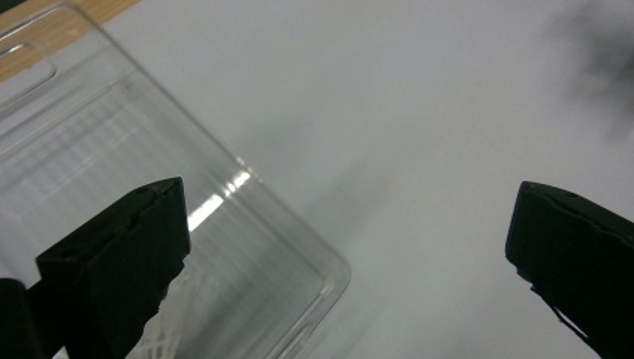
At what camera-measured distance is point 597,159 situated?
0.29 metres

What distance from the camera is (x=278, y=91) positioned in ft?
0.94

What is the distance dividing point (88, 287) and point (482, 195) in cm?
28.0

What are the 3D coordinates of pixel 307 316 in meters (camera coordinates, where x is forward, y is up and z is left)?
(0.228, -0.096, 0.007)

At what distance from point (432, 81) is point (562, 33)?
6.70 inches

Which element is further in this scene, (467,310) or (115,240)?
(467,310)

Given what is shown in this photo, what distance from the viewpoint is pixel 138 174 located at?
0.818 feet

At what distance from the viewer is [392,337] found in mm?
228

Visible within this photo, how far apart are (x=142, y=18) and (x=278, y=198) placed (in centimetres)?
21.3

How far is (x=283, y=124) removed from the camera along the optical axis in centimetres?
27.6

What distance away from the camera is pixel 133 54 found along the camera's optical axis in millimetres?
283

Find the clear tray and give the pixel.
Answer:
[223, 234]

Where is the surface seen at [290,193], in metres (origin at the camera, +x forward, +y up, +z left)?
(0.256, -0.011, 0.021)

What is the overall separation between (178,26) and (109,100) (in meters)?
0.09

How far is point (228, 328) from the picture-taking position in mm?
220

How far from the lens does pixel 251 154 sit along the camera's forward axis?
264 mm

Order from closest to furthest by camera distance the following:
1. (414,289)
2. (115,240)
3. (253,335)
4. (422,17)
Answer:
(115,240), (253,335), (414,289), (422,17)

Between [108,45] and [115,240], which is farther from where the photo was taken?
[108,45]
